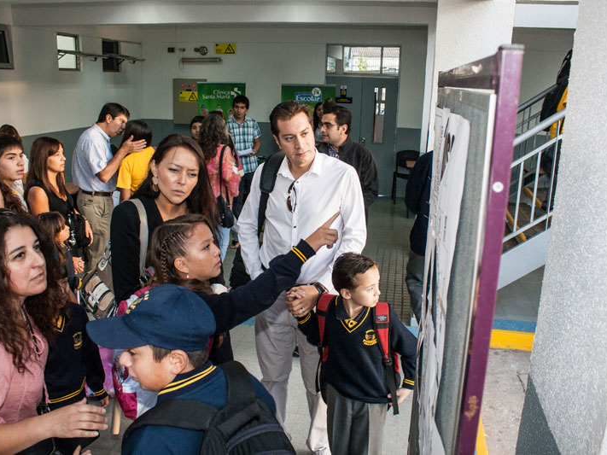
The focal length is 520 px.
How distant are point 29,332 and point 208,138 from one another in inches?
145

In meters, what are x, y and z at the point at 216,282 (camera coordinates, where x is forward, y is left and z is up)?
(2.60, 0.44, -0.28)

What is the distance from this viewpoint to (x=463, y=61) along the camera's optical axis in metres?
4.59

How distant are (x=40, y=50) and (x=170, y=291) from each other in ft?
32.8

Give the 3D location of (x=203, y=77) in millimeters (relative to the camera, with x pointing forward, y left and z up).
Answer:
(12430, 2402, 3608)

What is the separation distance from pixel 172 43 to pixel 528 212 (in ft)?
30.2

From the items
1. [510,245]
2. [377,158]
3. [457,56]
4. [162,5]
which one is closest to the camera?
[457,56]

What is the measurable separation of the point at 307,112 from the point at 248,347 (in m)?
2.23

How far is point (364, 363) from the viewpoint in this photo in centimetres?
240

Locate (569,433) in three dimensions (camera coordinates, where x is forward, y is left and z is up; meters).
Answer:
(1.21, -0.61, -0.47)

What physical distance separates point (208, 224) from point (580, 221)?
155cm

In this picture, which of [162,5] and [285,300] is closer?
[285,300]

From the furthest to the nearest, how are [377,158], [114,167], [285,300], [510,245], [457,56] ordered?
[377,158], [510,245], [114,167], [457,56], [285,300]

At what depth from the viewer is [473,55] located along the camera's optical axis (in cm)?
460

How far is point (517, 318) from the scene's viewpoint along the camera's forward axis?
5.07 m

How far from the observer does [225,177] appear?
5.40 meters

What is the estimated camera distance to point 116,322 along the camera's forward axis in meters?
1.55

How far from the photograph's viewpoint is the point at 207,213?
276 cm

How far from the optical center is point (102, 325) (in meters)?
1.58

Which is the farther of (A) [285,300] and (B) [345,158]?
(B) [345,158]

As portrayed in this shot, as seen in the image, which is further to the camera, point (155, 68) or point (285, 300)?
point (155, 68)

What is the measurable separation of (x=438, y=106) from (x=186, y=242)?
129 cm

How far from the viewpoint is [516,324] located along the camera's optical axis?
193 inches
